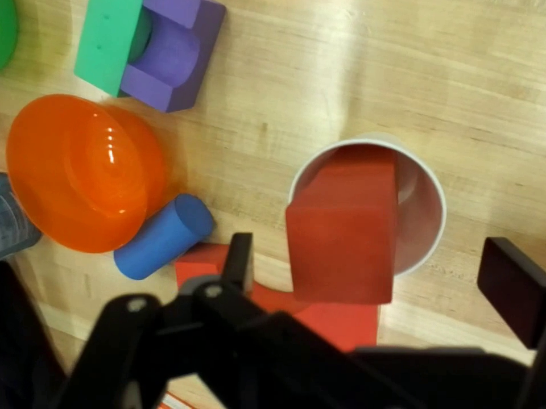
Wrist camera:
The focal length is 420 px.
The photo places the orange bowl at pixel (81,176) at a depth of 360 mm.
The blue cylinder at pixel (164,235) and the orange bowl at pixel (81,176) sit about 105 mm from each other.
Along the camera's viewing axis, the red block at pixel (339,250) is 147 mm out.
The camera sees the blue cylinder at pixel (164,235) at a depth of 313 mm.
Comparing how far the spot at pixel (476,267) and the spot at pixel (304,224) are from the camera, the nearer is the spot at pixel (304,224).
The spot at pixel (430,16) sits 253 mm from the camera.
The estimated depth of the spot at pixel (453,224) from the camera is 288 mm.
The camera depth at the spot at pixel (254,330) is 90 mm.
